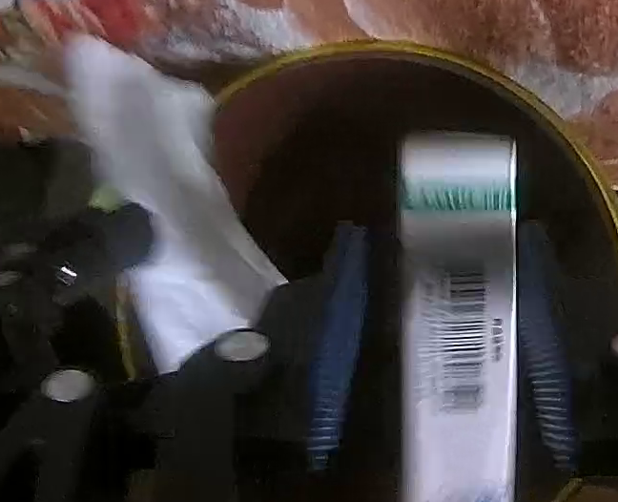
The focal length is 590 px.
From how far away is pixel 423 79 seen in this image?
254 millimetres

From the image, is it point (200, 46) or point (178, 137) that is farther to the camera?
point (200, 46)

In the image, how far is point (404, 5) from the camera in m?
0.221

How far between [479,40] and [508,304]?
16.3 centimetres

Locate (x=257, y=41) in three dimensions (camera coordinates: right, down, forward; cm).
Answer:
(-2.6, -9.8, 26.7)

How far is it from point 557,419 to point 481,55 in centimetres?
19.8

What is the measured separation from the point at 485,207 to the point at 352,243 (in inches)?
1.02

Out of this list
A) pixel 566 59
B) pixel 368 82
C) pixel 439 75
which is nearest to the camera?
pixel 566 59

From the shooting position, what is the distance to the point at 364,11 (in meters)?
0.232

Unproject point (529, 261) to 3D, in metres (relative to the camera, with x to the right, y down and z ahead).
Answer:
(0.038, 0.003, 0.099)

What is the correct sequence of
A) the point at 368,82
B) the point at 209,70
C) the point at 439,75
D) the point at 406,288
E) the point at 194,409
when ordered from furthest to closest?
the point at 209,70 > the point at 368,82 > the point at 439,75 > the point at 406,288 > the point at 194,409

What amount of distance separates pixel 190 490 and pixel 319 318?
38 mm

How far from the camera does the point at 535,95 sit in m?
0.247

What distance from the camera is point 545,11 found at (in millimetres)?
196

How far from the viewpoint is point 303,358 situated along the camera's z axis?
0.086 metres

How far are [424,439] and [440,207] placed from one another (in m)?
0.045

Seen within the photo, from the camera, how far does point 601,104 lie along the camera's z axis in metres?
0.241

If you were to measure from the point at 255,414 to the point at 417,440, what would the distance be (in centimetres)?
4.1

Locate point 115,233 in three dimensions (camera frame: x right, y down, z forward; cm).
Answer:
(-5.3, -0.2, 15.5)

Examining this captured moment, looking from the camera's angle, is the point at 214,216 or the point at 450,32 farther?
the point at 450,32

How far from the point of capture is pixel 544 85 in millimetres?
238

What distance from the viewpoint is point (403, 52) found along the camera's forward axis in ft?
0.801

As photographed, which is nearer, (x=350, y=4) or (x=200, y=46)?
(x=350, y=4)
